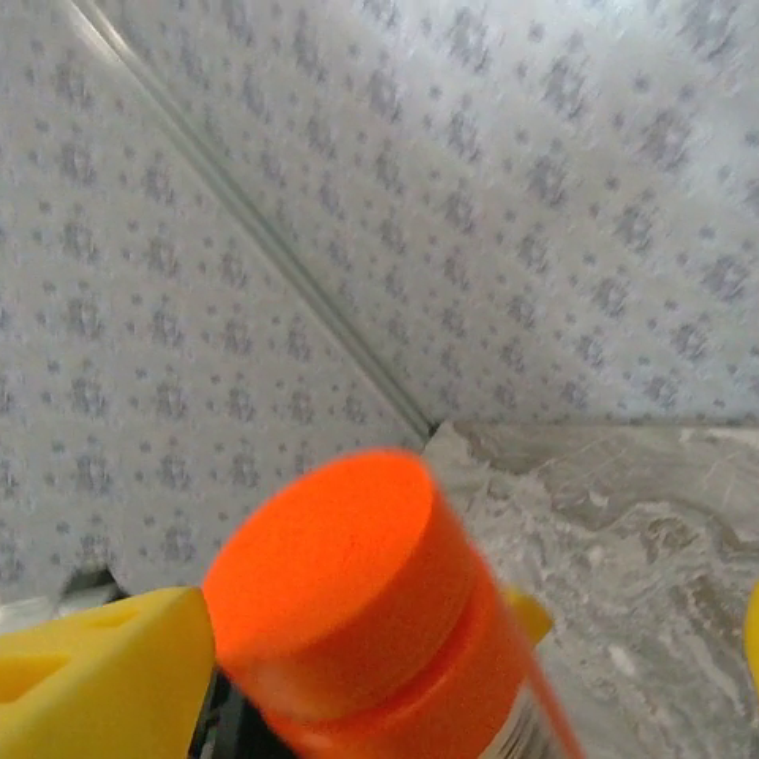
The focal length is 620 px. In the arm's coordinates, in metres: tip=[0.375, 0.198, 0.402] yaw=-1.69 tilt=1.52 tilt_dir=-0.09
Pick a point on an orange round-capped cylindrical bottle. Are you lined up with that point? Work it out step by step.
Orange round-capped cylindrical bottle: at (366, 631)
Spot straight below the gripper: below the picture
Offset right in the picture ≈ -0.017 m
Offset up in the picture ≈ 0.001 m
Picture right, in the arm's axes = (cos(yaw), sin(yaw)) = (cos(-1.69), sin(-1.69)) = (-0.119, -0.993)
Picture up, in the arm's axes = (-sin(yaw), cos(yaw)) = (0.993, -0.119)
Move = offset right · picture right + offset up · picture up = -0.017 · (-0.119, -0.993) + 0.001 · (0.993, -0.119) = (0.003, 0.017) m
New position = tip + move = (0.375, 0.198) + (0.003, 0.017) = (0.378, 0.215) m
Distance to move = √(0.003² + 0.017²) = 0.017 m
Lined up (within 0.02 m)? 0.017 < 0.02, so yes
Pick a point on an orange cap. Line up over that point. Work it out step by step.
Orange cap: at (337, 592)
Spot straight below the gripper: below the picture
Offset right in the picture ≈ -0.020 m
Offset up in the picture ≈ 0.007 m
Picture right, in the arm's axes = (cos(yaw), sin(yaw)) = (cos(-1.69), sin(-1.69)) = (-0.119, -0.993)
Picture up, in the arm's axes = (-sin(yaw), cos(yaw)) = (0.993, -0.119)
Move = offset right · picture right + offset up · picture up = -0.020 · (-0.119, -0.993) + 0.007 · (0.993, -0.119) = (0.009, 0.019) m
New position = tip + move = (0.375, 0.198) + (0.009, 0.019) = (0.384, 0.217) m
Distance to move = √(0.009² + 0.019²) = 0.021 m
Already lined up (within 0.02 m)? 0.021 ≥ 0.02, so no
